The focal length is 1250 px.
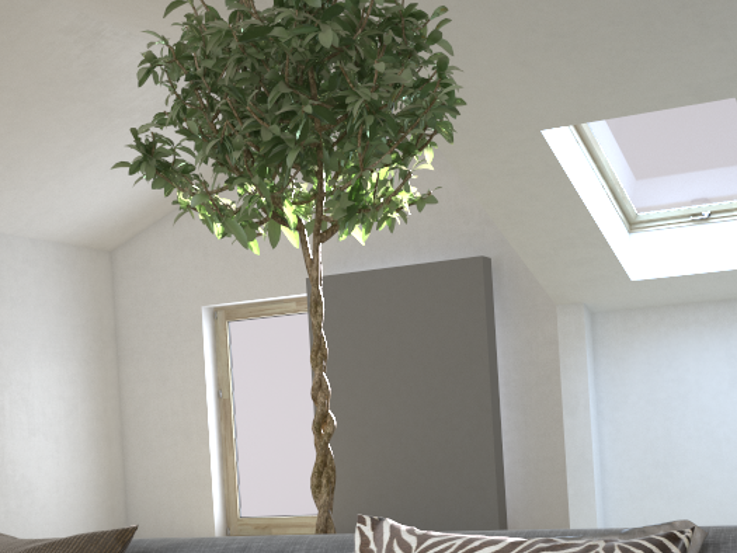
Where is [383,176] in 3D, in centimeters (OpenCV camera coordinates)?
(4, -23, 299)

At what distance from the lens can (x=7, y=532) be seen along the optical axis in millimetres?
10243

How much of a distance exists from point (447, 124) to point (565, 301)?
233 inches

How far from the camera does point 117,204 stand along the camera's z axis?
36.3 ft

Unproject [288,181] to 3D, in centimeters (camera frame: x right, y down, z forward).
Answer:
(-17, -20, 275)

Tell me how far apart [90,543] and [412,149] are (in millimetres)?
1154

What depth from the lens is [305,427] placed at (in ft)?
36.4

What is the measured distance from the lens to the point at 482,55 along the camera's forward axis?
6.42 meters

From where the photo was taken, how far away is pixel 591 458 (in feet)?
28.3

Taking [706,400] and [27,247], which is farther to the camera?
[27,247]

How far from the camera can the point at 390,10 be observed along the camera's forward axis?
2.97 m

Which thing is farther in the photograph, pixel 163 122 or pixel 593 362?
pixel 593 362

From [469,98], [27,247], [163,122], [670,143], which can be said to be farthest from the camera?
[27,247]

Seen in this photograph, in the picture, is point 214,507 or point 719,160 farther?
point 214,507

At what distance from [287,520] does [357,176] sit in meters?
8.72

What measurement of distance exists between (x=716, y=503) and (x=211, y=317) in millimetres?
5124

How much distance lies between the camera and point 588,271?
27.3 feet

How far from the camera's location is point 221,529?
1127 centimetres

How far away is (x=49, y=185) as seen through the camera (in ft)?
33.6

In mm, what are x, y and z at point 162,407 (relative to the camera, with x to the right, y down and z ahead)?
(-1918, 1220, 11560)

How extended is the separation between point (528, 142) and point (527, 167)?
0.86ft

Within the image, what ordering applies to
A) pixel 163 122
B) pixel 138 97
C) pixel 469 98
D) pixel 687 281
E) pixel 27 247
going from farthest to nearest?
pixel 27 247
pixel 138 97
pixel 687 281
pixel 469 98
pixel 163 122

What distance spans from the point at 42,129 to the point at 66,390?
2727 mm
